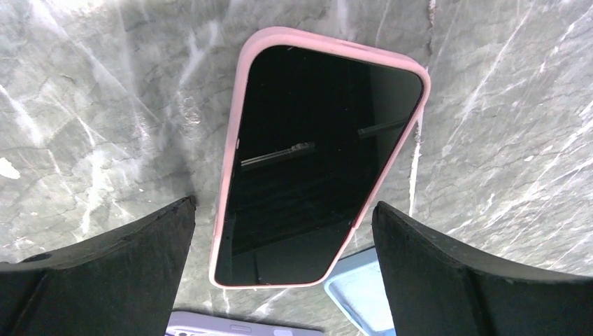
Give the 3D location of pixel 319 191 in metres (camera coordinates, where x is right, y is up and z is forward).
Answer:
(0.012, -0.011, 0.150)

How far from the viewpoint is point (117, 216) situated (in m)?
0.150

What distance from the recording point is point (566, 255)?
0.261 metres

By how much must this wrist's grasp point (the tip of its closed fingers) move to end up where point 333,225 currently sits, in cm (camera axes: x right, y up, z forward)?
(2.7, -1.4, 2.0)

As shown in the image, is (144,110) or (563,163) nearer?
(144,110)

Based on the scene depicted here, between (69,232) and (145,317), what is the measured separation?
84 mm

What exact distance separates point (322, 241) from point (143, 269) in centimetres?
10.3

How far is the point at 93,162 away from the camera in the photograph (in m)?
0.128

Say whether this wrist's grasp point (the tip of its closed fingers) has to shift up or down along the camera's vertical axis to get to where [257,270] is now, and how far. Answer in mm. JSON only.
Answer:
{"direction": "down", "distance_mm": 44}

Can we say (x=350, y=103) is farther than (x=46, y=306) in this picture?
Yes

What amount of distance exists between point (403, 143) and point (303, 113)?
0.053m

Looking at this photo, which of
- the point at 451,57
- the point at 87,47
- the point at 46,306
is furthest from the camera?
the point at 451,57

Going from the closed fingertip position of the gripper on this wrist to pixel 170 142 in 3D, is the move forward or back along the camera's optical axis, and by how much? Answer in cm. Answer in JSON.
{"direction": "back", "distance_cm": 2.2}

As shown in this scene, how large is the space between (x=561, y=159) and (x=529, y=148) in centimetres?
2.9

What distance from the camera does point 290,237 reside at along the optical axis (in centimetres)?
17.0

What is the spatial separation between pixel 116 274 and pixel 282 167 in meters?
0.075

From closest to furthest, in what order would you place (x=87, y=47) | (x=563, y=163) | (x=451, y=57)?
(x=87, y=47)
(x=451, y=57)
(x=563, y=163)

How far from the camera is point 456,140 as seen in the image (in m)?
0.153

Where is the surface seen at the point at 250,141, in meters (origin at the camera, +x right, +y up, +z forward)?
(-0.018, 0.012, 0.124)

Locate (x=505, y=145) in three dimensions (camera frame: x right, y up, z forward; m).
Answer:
(0.113, 0.013, 0.161)

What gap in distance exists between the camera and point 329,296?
0.239m

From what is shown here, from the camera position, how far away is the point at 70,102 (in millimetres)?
110

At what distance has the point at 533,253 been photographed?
24.9cm

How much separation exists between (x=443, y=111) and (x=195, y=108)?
0.110 meters

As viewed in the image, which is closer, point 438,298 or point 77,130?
point 438,298

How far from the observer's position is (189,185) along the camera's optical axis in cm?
14.4

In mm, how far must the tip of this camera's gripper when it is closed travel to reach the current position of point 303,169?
23
